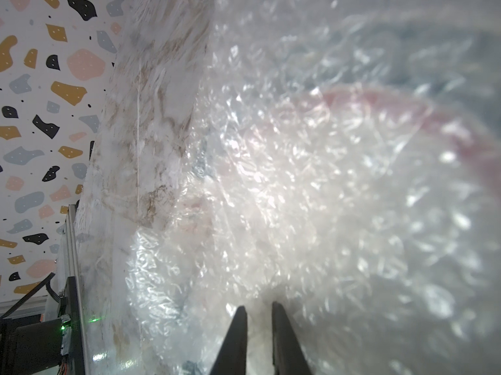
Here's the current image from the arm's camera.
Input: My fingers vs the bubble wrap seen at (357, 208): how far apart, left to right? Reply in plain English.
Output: The lateral offset of the bubble wrap seen at (357, 208) from the gripper fingertips is 36mm to the right.
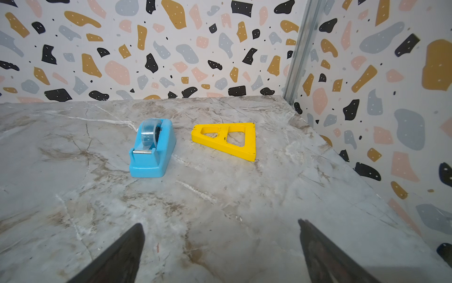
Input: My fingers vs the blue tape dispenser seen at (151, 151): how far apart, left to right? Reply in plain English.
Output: The lateral offset of the blue tape dispenser seen at (151, 151) from the gripper fingertips is 103mm to the left.
